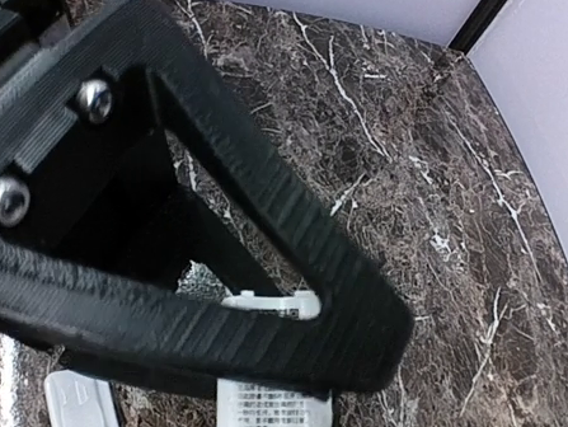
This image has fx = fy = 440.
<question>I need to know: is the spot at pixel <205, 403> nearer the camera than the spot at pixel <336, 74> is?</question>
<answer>Yes</answer>
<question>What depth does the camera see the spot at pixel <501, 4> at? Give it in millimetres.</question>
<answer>680 millimetres</answer>
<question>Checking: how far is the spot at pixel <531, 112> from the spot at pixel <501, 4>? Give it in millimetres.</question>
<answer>222 millimetres</answer>
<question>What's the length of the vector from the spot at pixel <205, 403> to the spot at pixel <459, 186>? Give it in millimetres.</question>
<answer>409 millimetres</answer>
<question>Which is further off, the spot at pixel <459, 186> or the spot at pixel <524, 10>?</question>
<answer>The spot at pixel <524, 10></answer>
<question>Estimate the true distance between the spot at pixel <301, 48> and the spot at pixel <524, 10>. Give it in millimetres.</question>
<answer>428 millimetres</answer>
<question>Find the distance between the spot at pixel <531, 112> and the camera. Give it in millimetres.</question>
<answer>639 millimetres</answer>
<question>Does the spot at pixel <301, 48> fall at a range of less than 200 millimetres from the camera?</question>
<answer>No</answer>
